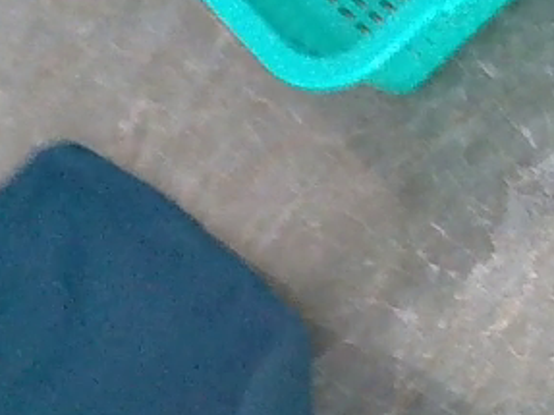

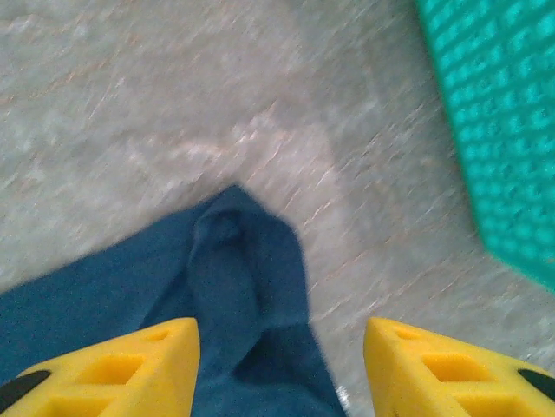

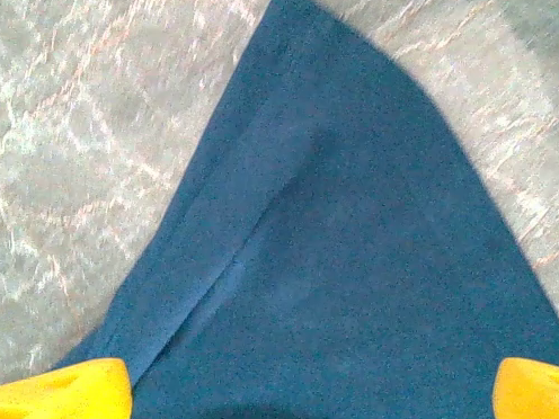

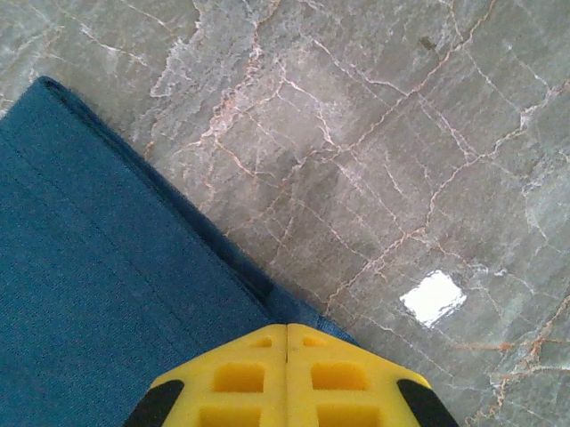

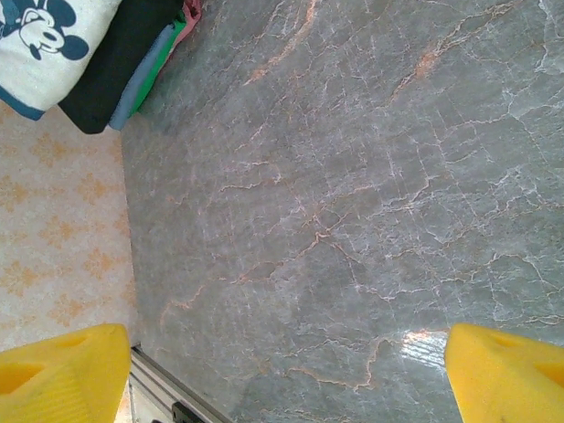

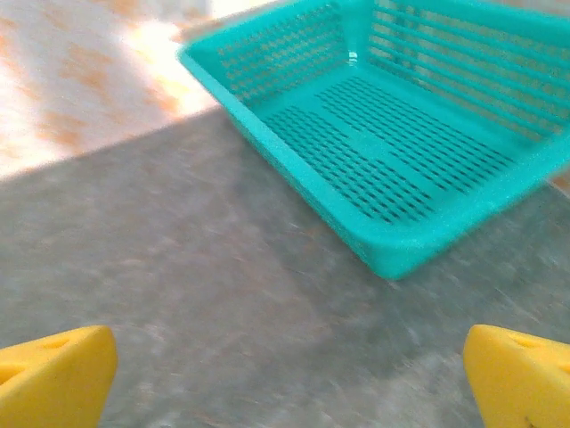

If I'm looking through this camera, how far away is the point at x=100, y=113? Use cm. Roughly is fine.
The point at x=100, y=113 lies at roughly 45 centimetres from the camera.
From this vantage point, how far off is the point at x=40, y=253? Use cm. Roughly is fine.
The estimated depth of the point at x=40, y=253 from the camera is 35 centimetres.
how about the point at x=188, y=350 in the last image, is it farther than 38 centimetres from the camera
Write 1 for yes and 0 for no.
0
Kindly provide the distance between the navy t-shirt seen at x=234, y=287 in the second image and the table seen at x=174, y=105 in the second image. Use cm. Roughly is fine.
The actual distance between the navy t-shirt seen at x=234, y=287 in the second image and the table seen at x=174, y=105 in the second image is close to 10 centimetres.
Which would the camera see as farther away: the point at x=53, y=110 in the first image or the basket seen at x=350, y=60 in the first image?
Comparing the basket seen at x=350, y=60 in the first image and the point at x=53, y=110 in the first image, the more distant object is the point at x=53, y=110 in the first image.
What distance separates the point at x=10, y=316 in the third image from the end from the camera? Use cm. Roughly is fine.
The z-distance from the camera to the point at x=10, y=316 in the third image from the end is 12 centimetres.
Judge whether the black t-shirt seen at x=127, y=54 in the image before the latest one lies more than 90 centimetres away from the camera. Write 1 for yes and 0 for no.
0
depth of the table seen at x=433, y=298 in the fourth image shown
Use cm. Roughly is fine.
Measured from the camera, the table seen at x=433, y=298 in the fourth image shown is 12 centimetres away.
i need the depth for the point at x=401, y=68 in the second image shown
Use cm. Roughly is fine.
The point at x=401, y=68 in the second image shown sits 20 centimetres from the camera.
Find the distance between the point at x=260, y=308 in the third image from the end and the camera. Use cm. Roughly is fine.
The camera sees the point at x=260, y=308 in the third image from the end at a depth of 11 centimetres.
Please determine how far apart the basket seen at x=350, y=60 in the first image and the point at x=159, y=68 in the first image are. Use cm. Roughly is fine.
The segment joining the basket seen at x=350, y=60 in the first image and the point at x=159, y=68 in the first image has a length of 21 centimetres.
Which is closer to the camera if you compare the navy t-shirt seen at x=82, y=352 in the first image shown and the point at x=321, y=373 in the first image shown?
Comparing the navy t-shirt seen at x=82, y=352 in the first image shown and the point at x=321, y=373 in the first image shown, the smaller distance from the camera belongs to the point at x=321, y=373 in the first image shown.
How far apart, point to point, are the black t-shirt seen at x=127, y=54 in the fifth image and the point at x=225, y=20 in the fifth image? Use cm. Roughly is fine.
A straight line from the black t-shirt seen at x=127, y=54 in the fifth image to the point at x=225, y=20 in the fifth image would be 11 centimetres long.
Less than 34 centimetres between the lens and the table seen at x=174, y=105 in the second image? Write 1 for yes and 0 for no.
1
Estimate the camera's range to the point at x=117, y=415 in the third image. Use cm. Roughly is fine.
The distance from the camera to the point at x=117, y=415 in the third image is 9 centimetres.
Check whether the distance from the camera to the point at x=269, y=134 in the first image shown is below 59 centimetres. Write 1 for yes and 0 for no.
1
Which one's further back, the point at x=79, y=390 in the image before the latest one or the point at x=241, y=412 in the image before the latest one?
Between the point at x=79, y=390 in the image before the latest one and the point at x=241, y=412 in the image before the latest one, the one lying at greater depth is the point at x=241, y=412 in the image before the latest one.
